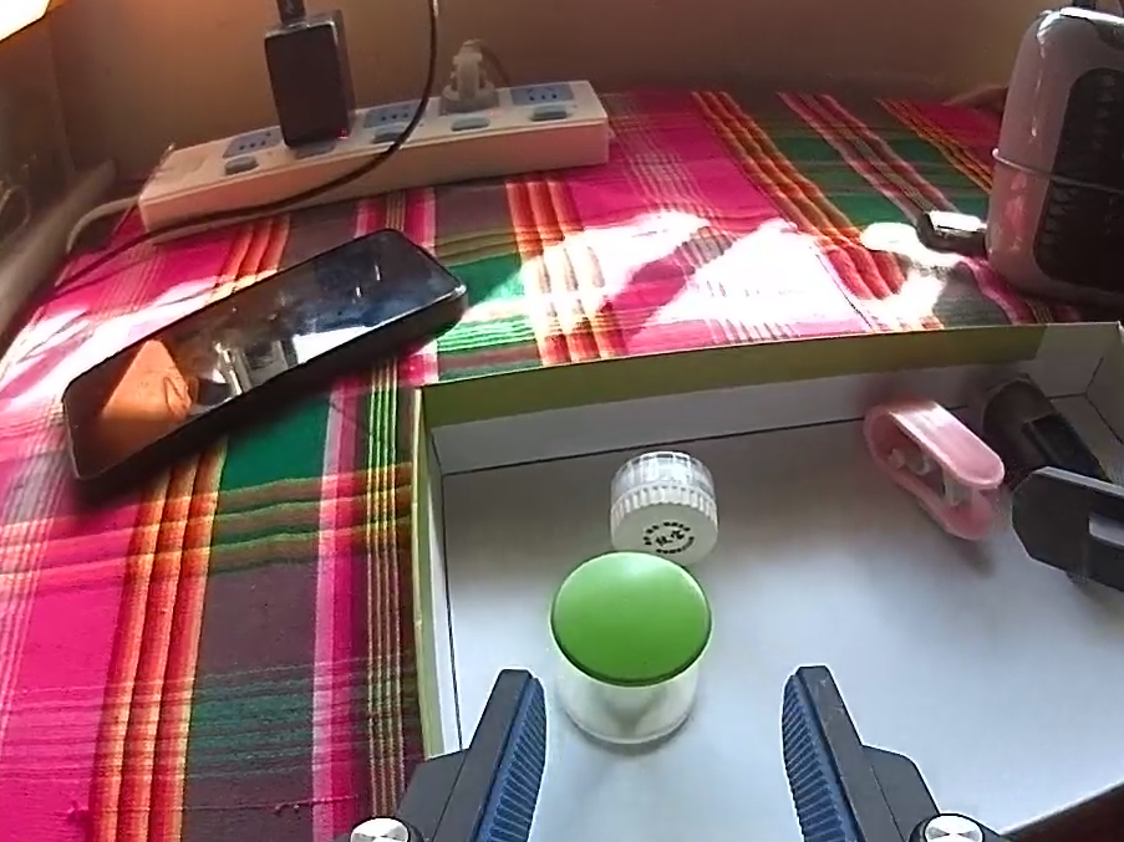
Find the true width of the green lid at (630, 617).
Approx. 33 millimeters
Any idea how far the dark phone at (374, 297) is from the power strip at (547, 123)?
Approx. 150 millimeters
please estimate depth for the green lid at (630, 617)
Approx. 158 millimeters
